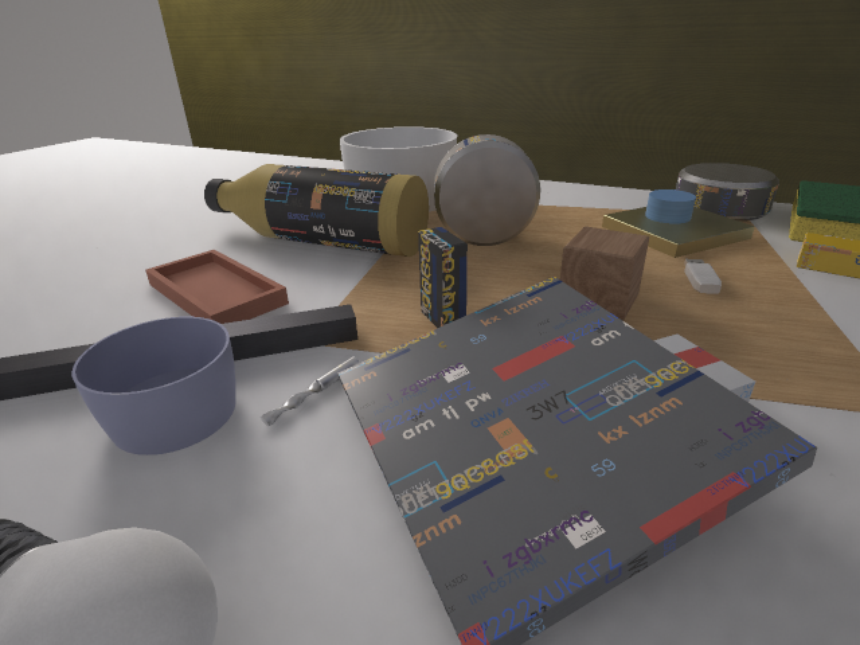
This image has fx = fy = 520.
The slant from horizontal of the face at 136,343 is 87 deg.
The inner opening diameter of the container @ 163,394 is 0.06 metres.
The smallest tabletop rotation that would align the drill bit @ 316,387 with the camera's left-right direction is 53 deg.
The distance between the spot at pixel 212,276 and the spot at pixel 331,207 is 0.10 metres.
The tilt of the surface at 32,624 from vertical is 64 deg.
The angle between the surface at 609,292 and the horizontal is 90 deg.
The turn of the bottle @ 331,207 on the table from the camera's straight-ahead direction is 67 deg.
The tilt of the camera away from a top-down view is 60 deg.
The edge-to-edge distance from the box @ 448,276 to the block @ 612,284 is 0.07 metres.
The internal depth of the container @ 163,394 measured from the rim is 0.03 metres.
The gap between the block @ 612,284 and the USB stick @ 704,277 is 0.04 metres.
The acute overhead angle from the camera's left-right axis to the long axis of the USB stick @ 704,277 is 79 deg.
